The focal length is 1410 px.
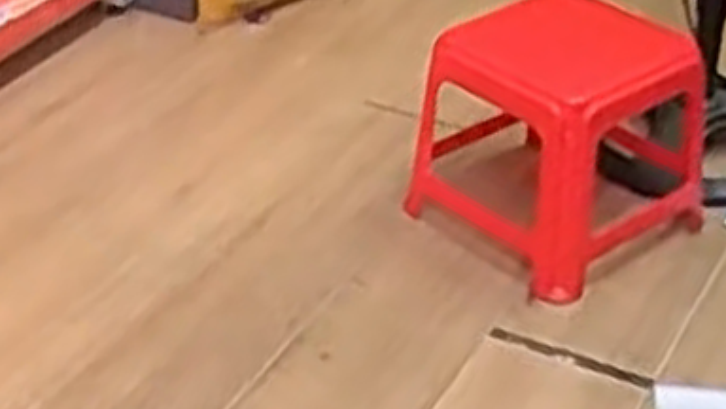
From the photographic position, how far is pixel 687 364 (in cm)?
163.0

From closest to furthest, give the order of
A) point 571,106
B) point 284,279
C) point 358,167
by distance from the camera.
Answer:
point 571,106, point 284,279, point 358,167

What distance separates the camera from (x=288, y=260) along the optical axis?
5.580 feet

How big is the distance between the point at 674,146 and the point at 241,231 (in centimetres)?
54.8

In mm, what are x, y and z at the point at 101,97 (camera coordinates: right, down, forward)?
(-393, -160, 2091)

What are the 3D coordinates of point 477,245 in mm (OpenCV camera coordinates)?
(137, 49, 1703)

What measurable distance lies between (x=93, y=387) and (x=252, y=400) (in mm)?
183

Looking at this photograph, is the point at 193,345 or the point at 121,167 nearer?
the point at 193,345

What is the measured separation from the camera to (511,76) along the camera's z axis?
1616 mm

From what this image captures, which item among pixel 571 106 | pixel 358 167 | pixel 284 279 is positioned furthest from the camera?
pixel 358 167

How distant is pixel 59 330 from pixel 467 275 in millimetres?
487

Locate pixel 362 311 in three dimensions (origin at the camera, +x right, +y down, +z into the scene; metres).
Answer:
(-0.001, 0.121, 1.601)

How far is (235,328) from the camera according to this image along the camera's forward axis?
5.277ft

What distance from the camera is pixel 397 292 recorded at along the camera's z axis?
1.63 m

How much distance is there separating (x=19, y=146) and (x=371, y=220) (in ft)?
1.82

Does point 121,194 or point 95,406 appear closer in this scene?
point 95,406

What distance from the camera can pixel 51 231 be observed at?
6.003 ft

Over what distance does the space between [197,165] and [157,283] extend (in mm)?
243

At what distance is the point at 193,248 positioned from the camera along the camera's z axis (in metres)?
1.79

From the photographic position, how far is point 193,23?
2213mm

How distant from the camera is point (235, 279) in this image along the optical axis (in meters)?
1.70

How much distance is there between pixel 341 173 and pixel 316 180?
3.4 centimetres
